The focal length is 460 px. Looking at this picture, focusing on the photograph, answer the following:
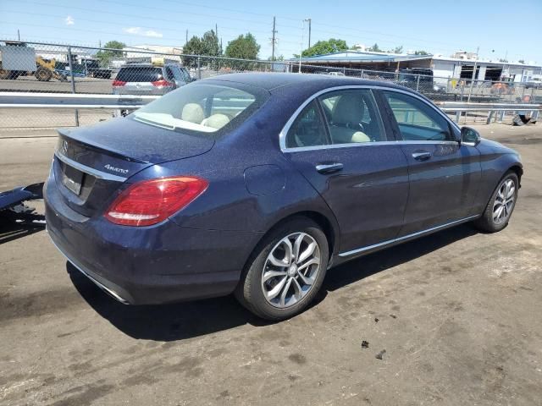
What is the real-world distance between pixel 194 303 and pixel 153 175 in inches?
49.7

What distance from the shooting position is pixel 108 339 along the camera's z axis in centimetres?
290

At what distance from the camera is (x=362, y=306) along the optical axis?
11.5ft

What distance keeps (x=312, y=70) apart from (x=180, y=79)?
19.2m

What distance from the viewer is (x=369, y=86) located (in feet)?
12.5

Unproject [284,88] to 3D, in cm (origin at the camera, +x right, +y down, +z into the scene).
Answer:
(10, -84, 334)

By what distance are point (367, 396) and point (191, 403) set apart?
37.8 inches

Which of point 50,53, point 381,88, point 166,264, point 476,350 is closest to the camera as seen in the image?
point 166,264

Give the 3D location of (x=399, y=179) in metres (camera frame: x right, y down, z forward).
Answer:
(1.05, -0.19, 3.75)

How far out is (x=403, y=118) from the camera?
4.11 metres

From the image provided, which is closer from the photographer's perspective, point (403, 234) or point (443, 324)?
point (443, 324)

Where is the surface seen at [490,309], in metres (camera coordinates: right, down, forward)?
(1.72, 0.84, 3.58)

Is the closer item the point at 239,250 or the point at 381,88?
the point at 239,250

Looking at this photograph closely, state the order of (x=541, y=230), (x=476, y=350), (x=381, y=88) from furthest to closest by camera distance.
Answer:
1. (x=541, y=230)
2. (x=381, y=88)
3. (x=476, y=350)

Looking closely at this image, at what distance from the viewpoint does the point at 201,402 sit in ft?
7.88

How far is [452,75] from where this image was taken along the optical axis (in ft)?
166

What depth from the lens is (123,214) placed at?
254 centimetres

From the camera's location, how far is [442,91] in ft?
68.8

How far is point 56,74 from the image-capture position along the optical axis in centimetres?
1691

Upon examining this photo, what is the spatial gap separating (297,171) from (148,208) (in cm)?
102

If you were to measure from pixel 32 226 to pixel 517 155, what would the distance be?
17.7 feet

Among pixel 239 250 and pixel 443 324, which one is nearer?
pixel 239 250

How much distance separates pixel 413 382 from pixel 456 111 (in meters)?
15.4
